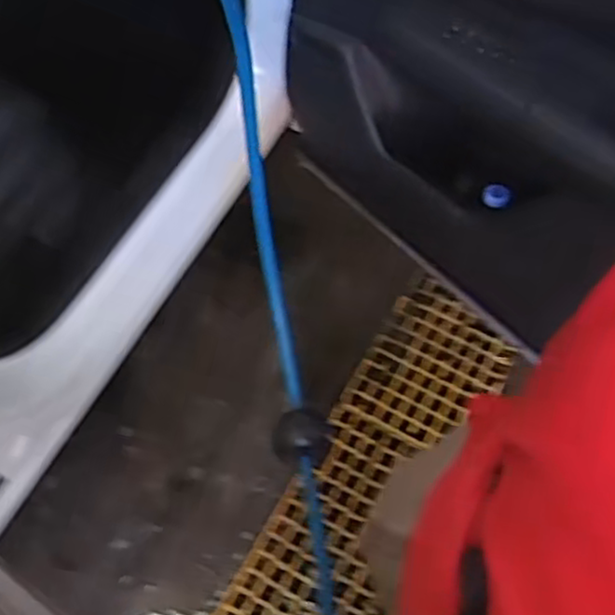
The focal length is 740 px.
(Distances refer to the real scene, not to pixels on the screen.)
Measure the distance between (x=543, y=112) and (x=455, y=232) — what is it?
37.0 cm

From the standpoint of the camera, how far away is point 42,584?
1.370 m

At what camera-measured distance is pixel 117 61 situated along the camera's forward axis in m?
1.540

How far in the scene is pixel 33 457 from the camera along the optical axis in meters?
1.116

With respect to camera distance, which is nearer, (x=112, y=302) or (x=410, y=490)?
(x=112, y=302)

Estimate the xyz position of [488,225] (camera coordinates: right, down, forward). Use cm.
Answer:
(26.2, -12.1, 109.3)

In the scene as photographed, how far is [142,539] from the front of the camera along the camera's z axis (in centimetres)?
144.4

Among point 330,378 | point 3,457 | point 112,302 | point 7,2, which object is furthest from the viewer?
point 330,378

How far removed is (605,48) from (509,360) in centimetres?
91.0

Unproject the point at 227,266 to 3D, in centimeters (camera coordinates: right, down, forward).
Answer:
(-18.4, -9.3, 167.5)

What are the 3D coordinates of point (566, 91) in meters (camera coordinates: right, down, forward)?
(0.294, -0.247, 0.857)

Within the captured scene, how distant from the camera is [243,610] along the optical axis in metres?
1.384

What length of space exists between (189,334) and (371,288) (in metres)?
0.535

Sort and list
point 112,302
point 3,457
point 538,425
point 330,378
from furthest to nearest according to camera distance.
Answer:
1. point 330,378
2. point 112,302
3. point 3,457
4. point 538,425

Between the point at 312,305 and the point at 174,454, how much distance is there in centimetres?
58.6

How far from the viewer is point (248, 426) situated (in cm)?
160.1

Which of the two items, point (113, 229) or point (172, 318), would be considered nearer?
point (113, 229)

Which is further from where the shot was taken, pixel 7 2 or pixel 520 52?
pixel 7 2

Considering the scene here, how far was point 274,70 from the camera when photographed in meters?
1.409

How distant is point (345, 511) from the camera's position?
1480mm

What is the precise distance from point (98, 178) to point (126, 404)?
0.530 m

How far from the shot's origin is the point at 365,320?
77.45 inches

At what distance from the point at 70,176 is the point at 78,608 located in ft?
2.592
